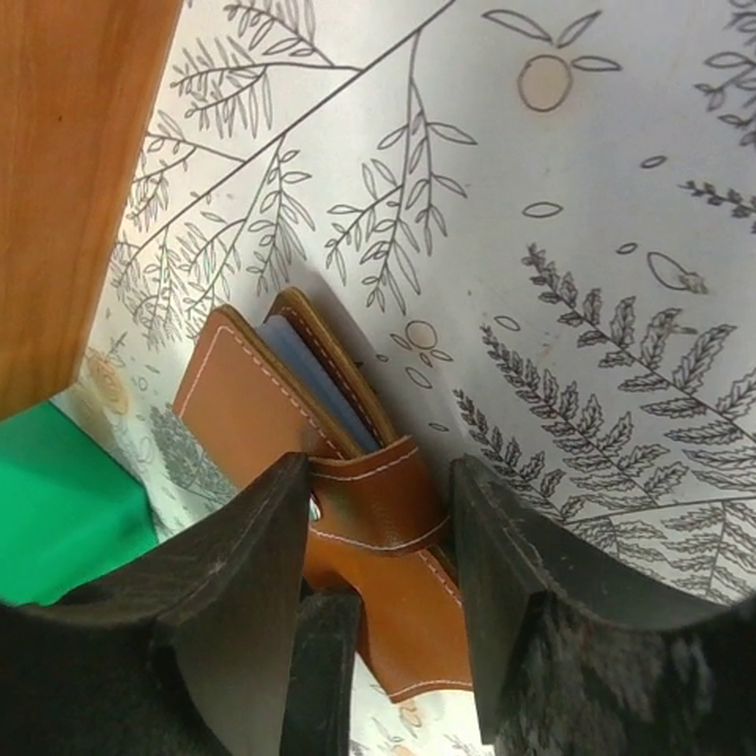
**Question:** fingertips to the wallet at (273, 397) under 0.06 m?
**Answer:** yes

